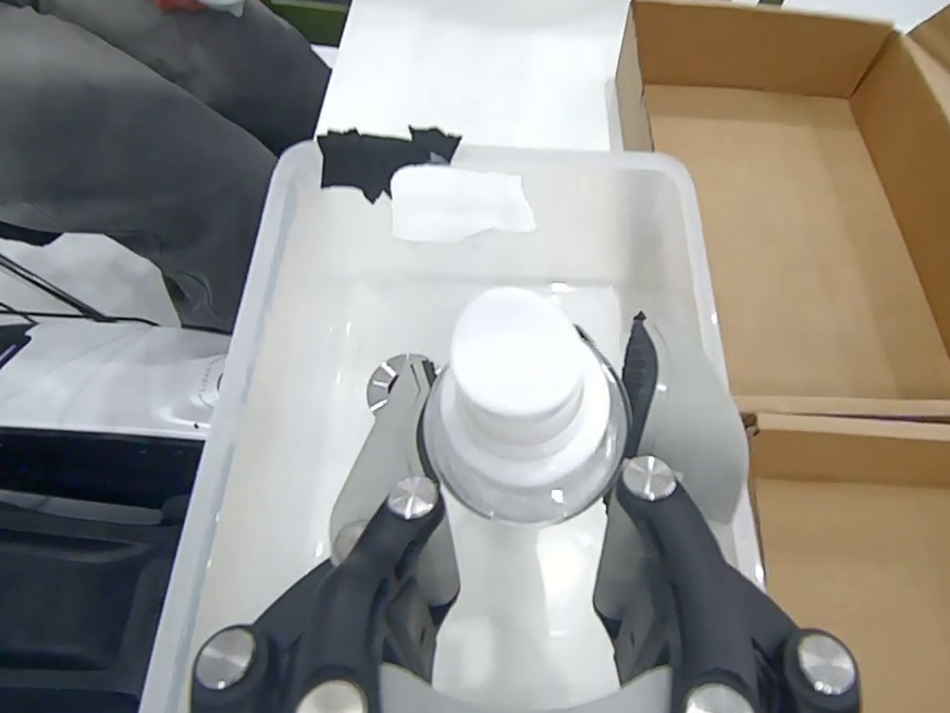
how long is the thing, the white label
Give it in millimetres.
72 millimeters
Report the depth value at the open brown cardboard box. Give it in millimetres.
246 millimeters
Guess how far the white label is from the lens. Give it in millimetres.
273 millimeters
